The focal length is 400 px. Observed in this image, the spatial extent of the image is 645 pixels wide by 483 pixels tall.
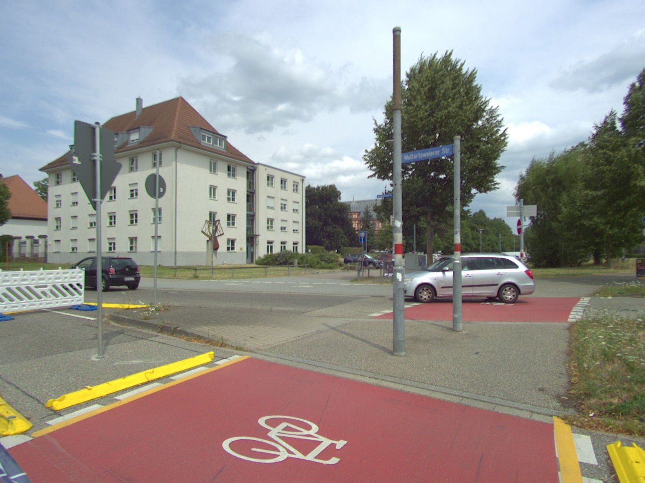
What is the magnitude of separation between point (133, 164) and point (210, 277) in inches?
871

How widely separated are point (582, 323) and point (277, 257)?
35779 mm

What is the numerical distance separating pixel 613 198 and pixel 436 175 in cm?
852

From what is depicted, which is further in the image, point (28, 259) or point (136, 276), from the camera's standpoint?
point (28, 259)

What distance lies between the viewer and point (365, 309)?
10597mm

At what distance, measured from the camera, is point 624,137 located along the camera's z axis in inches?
777

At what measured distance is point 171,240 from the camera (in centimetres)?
3745

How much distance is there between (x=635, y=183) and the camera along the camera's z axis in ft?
58.3

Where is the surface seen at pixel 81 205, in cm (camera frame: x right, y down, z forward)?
(-2785, -404, 4538)

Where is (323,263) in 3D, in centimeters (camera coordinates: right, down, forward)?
(8, 210, 4015)

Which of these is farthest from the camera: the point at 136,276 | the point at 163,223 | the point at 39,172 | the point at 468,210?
the point at 39,172

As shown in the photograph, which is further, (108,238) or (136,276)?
(108,238)

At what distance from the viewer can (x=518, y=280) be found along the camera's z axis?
12261 mm

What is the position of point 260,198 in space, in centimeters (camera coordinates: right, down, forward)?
(-761, -514, 4910)

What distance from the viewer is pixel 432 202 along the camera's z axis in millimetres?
22371

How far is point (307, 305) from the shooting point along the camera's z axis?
1174cm

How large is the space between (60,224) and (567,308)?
53753 mm

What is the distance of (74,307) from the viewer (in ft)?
34.5

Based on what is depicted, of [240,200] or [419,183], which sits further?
[240,200]

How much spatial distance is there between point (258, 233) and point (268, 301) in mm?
36380

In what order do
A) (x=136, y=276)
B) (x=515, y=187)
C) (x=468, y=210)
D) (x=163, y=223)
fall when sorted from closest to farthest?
1. (x=136, y=276)
2. (x=468, y=210)
3. (x=163, y=223)
4. (x=515, y=187)

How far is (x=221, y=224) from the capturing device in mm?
43268

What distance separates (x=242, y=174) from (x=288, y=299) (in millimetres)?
35026
